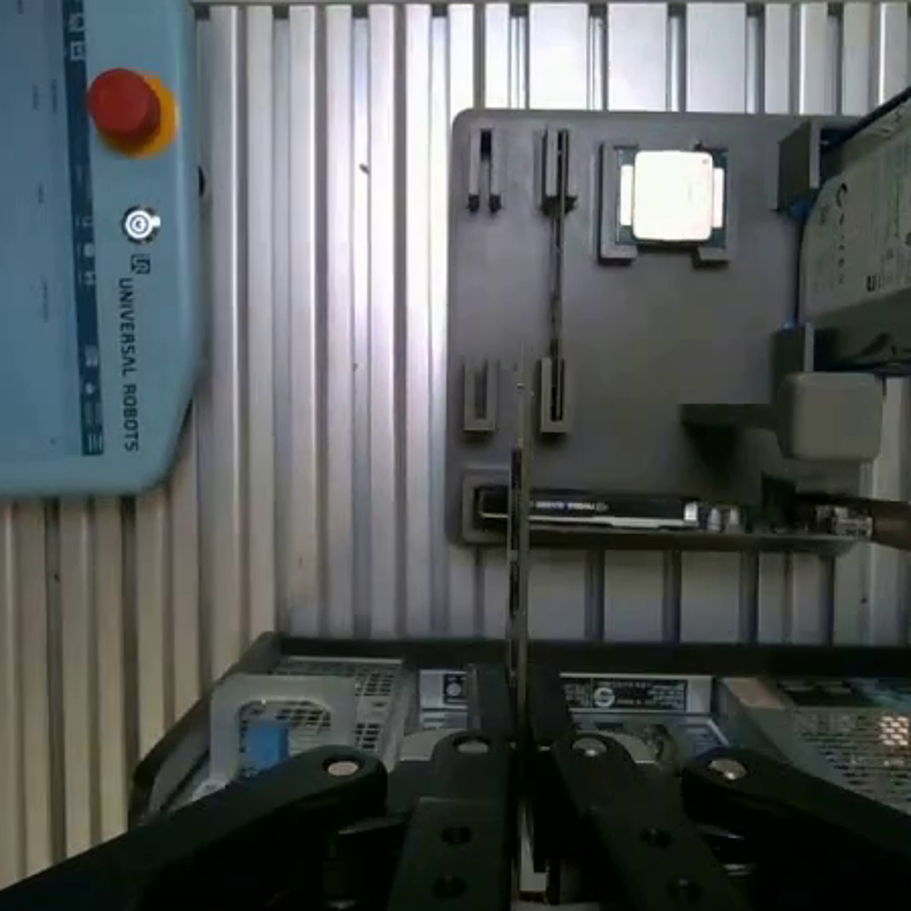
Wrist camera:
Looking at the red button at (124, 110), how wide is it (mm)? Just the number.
30

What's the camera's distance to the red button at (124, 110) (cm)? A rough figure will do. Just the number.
34

